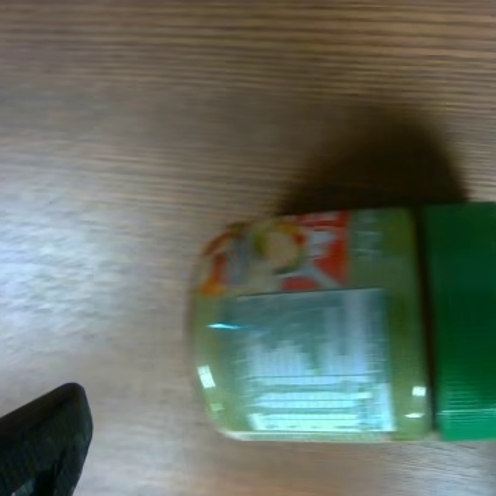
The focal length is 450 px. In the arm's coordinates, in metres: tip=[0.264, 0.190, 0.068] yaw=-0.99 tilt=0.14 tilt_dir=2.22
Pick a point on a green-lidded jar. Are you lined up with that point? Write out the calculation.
Green-lidded jar: at (328, 288)
Where the gripper would land: (318, 367)
Error right in the picture ≈ 0.001 m
Error up in the picture ≈ 0.016 m
Picture right, in the arm's axes = (cos(yaw), sin(yaw)) = (cos(-0.99), sin(-0.99)) = (0.549, -0.836)
Picture up, in the arm's axes = (-sin(yaw), cos(yaw)) = (0.836, 0.549)
Move = error right * picture right + error up * picture up = 0.001 * (0.549, -0.836) + 0.016 * (0.836, 0.549) = (0.014, 0.008) m
Goal = tip + move = (0.264, 0.190) + (0.014, 0.008) = (0.278, 0.198) m
Length of the move = sqrt(0.014^2 + 0.008^2) = 0.016 m
Lined up (within 0.02 m)? 0.016 < 0.02, so yes
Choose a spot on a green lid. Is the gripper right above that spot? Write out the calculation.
Green lid: at (484, 379)
Where the gripper would land: (318, 367)
Error right in the picture ≈ 0.038 m
Error up in the picture ≈ 0.000 m
Picture right, in the arm's axes = (cos(yaw), sin(yaw)) = (cos(-0.99), sin(-0.99)) = (0.549, -0.836)
Picture up, in the arm's axes = (-sin(yaw), cos(yaw)) = (0.836, 0.549)
Move = error right * picture right + error up * picture up = 0.038 * (0.549, -0.836) + 0.000 * (0.836, 0.549) = (0.021, -0.032) m
Goal = tip + move = (0.264, 0.190) + (0.021, -0.032) = (0.285, 0.158) m
Length of the move = sqrt(0.021^2 + (-0.032)^2) = 0.038 m
Lined up (within 0.02 m)? 0.038 >= 0.02, so no
